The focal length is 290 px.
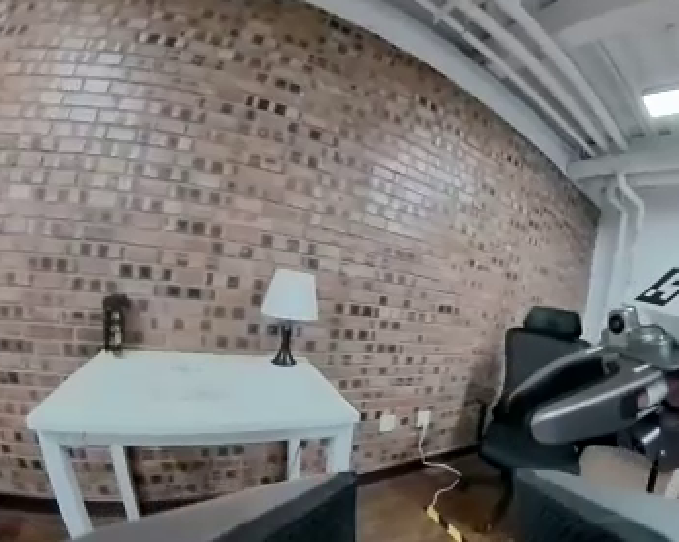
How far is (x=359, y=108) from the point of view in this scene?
4.337 feet

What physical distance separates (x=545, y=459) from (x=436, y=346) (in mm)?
838

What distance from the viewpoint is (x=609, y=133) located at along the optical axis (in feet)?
5.336

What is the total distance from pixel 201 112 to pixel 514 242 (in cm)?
180.1

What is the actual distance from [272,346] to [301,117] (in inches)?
37.17

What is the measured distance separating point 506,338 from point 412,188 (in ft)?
3.295

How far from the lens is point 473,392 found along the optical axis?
1672 mm

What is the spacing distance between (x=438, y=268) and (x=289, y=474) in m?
1.285

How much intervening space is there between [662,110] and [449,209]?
1.870m

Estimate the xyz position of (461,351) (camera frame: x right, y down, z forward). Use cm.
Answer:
(72.1, 47.7, 161.5)

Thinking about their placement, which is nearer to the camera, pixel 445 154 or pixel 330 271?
pixel 330 271

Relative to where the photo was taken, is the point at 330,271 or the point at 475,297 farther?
the point at 475,297

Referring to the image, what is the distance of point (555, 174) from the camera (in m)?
1.860

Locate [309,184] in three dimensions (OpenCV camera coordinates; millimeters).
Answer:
(-130, -358, 1273)

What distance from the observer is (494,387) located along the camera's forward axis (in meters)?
1.746

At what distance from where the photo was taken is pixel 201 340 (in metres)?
1.155

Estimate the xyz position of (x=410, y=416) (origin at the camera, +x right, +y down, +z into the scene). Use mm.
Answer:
(375, 821, 1500)

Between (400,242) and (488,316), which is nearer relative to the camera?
(400,242)

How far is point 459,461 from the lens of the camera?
1.585m

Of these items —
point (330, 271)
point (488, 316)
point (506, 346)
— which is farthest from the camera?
point (488, 316)

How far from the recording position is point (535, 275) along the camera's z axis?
1.832 metres

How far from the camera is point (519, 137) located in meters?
1.698

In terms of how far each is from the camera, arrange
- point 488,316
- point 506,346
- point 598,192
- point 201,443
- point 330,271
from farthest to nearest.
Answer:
point 598,192, point 488,316, point 506,346, point 330,271, point 201,443
